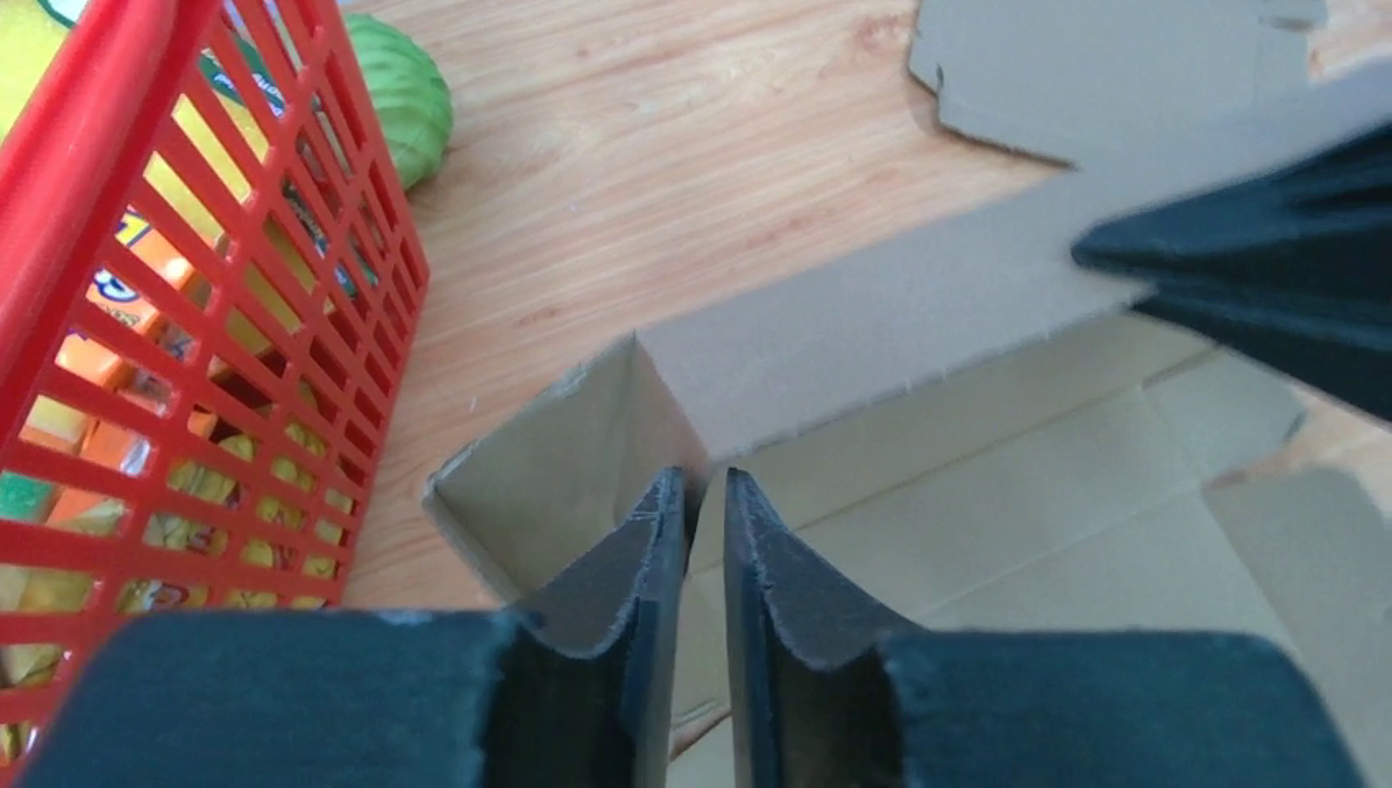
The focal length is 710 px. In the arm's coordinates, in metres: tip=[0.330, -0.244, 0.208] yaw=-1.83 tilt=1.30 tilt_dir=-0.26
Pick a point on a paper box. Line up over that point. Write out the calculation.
Paper box: at (984, 430)
Going straight down, the gripper lands at: (702, 483)
Offset right in the picture ≈ 0.139 m
Offset up in the picture ≈ 0.081 m
Picture right, in the arm's axes = (cos(yaw), sin(yaw)) = (cos(-1.83), sin(-1.83)) = (-0.256, -0.967)
Picture up, in the arm's axes = (-sin(yaw), cos(yaw)) = (0.967, -0.256)
Move = offset right × picture right + offset up × picture up = 0.139 × (-0.256, -0.967) + 0.081 × (0.967, -0.256) = (0.043, -0.155) m
New position = tip + move = (0.330, -0.244) + (0.043, -0.155) = (0.373, -0.399) m
Length of the move = √(0.043² + (-0.155)²) = 0.161 m
Lined up before moving (within 0.02 m)? 0.161 ≥ 0.02, so no
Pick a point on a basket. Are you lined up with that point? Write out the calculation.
Basket: at (215, 261)
Going straight down, the gripper lands at: (702, 483)
Offset right in the picture ≈ -0.130 m
Offset up in the picture ≈ 0.065 m
Picture right, in the arm's axes = (cos(yaw), sin(yaw)) = (cos(-1.83), sin(-1.83)) = (-0.256, -0.967)
Picture up, in the arm's axes = (-sin(yaw), cos(yaw)) = (0.967, -0.256)
Move = offset right × picture right + offset up × picture up = -0.130 × (-0.256, -0.967) + 0.065 × (0.967, -0.256) = (0.096, 0.109) m
New position = tip + move = (0.330, -0.244) + (0.096, 0.109) = (0.426, -0.135) m
Length of the move = √(0.096² + 0.109²) = 0.145 m
Lined up (within 0.02 m)? 0.145 ≥ 0.02, so no
